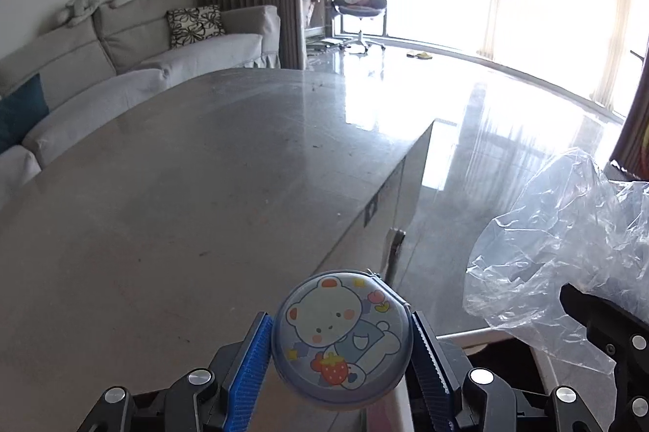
Operator: Before I do anything, I need to know how wide the small round case is. [centimeters] Tell me briefly.
Robot: That'd be about 5.1 cm.
Operator: How far does the small round case lie from the point of view of this shot? [centimeters] Tell me briefly.
Robot: That's 9.9 cm.
Operator: distance from camera to the grey stone table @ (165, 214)? [centimeters] Tell me briefly.
Robot: 27.3 cm, roughly.
